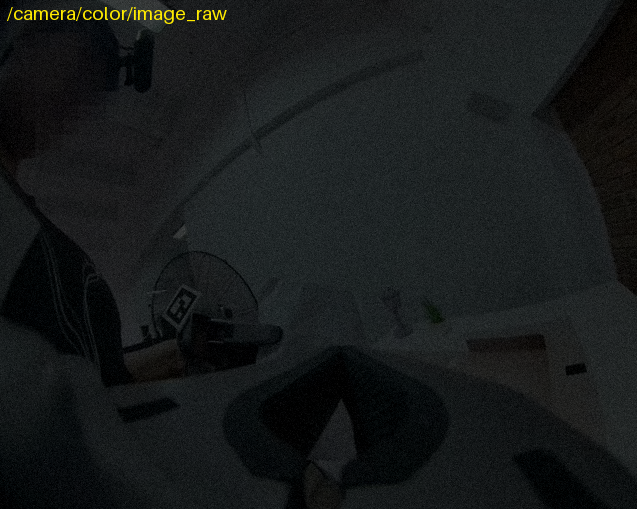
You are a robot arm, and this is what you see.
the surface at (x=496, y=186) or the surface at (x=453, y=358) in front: surface at (x=453, y=358)
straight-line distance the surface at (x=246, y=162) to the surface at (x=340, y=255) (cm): 93.8
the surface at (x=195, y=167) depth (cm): 142.1
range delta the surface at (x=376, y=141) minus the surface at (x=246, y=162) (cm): -38.6
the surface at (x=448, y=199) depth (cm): 66.8
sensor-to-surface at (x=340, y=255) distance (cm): 89.7
